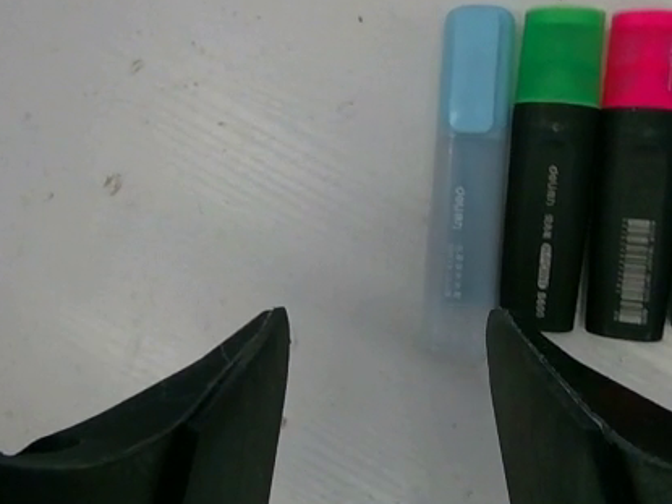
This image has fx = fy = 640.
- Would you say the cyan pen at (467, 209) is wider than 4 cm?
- no
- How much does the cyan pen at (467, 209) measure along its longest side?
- about 11.7 cm
